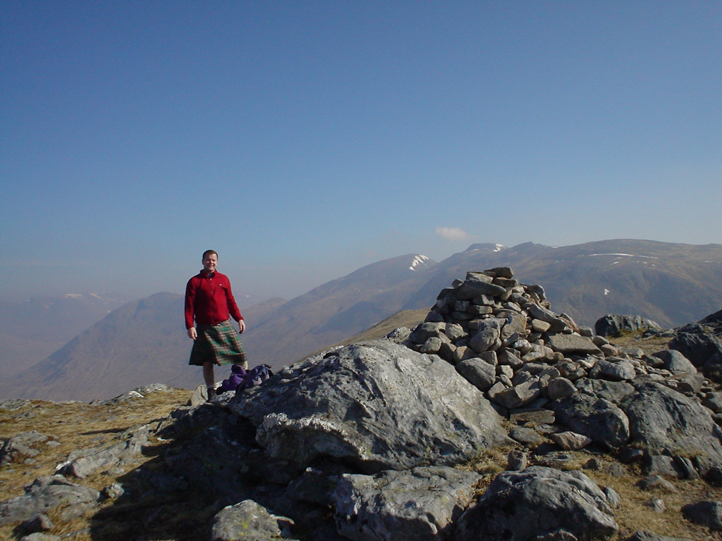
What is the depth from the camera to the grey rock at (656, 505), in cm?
536.7
